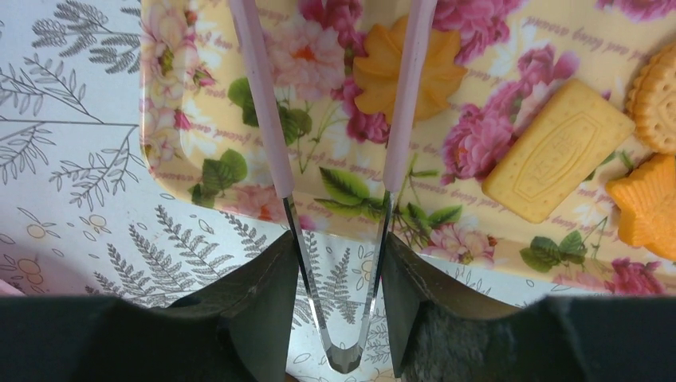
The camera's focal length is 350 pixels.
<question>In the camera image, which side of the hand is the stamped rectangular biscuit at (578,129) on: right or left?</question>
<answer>right</answer>
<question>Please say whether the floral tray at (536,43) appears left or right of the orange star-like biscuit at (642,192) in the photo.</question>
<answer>left</answer>
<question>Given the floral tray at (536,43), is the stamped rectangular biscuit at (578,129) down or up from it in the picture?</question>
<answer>down</answer>
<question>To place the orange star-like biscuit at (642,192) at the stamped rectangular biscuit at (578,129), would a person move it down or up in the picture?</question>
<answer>up</answer>
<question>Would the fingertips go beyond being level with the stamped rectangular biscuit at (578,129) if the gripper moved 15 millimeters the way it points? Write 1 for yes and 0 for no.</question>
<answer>0</answer>
